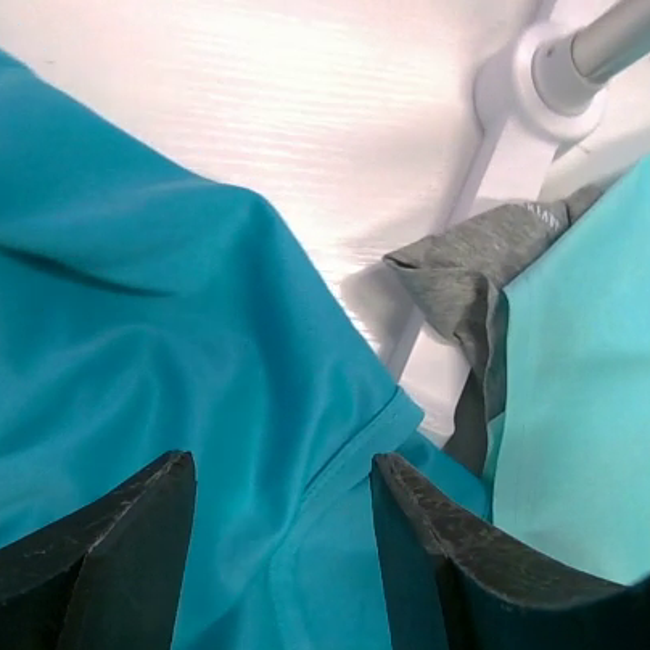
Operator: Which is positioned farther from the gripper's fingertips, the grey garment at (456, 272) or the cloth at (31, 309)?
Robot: the grey garment
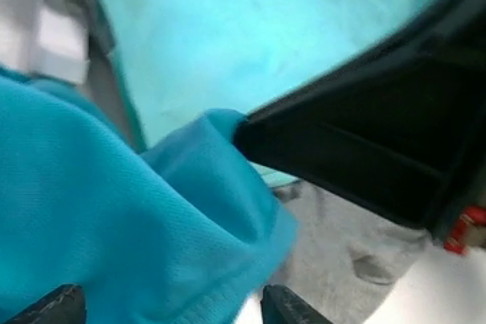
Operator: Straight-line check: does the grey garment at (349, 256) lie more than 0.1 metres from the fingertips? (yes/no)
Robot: yes
